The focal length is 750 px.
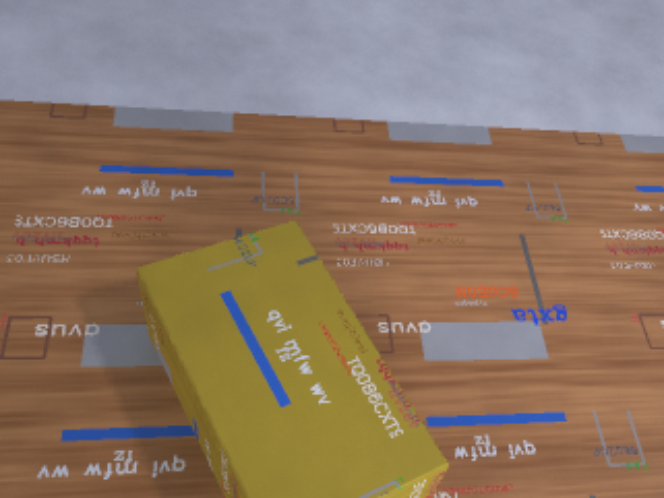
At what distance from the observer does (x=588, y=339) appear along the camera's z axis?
1.265ft

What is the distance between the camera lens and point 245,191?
43.1cm

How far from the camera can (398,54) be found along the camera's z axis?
0.527 metres

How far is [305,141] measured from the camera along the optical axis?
0.462 m

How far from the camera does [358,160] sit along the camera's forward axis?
1.498ft

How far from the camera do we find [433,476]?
0.914ft

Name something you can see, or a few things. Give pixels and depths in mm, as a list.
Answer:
- box (288,399): 290 mm

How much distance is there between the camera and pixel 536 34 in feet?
1.847
